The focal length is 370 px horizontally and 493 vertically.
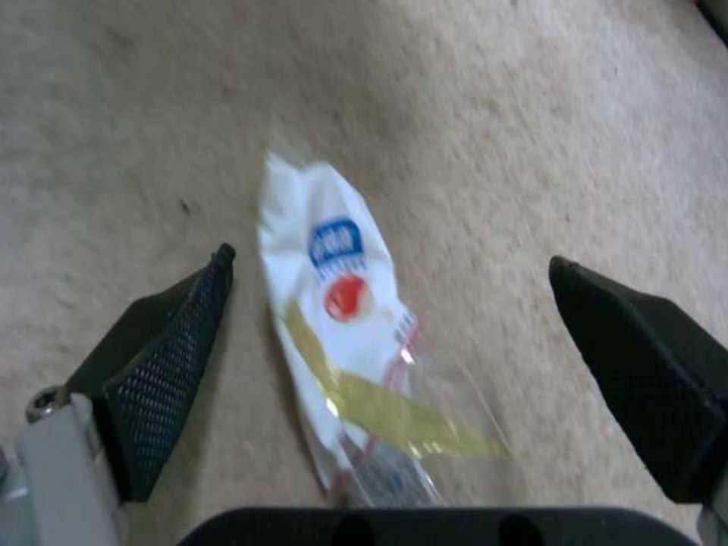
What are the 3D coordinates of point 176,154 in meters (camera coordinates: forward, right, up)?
(0.132, -0.068, 0.032)

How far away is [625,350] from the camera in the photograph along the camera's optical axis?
0.292 feet

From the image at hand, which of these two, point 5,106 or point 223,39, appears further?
point 223,39

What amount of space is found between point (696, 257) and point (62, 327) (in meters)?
0.349

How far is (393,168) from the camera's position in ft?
0.558

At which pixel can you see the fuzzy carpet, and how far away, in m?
(531, 152), 0.218 m

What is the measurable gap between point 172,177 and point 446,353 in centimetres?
11.3

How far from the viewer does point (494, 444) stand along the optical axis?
0.139 meters

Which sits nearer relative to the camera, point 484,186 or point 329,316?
point 329,316

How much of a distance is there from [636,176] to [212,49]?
27.9 cm

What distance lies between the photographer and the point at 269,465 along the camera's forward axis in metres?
0.113

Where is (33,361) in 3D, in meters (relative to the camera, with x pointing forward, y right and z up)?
(0.097, -0.089, -0.018)

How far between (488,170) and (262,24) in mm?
125

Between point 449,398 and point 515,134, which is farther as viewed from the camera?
point 515,134

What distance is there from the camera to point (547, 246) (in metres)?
0.194

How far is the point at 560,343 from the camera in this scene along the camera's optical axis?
172 mm

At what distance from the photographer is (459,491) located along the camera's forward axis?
4.98 inches

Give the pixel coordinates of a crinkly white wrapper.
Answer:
[341,303]

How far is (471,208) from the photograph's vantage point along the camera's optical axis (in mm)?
181
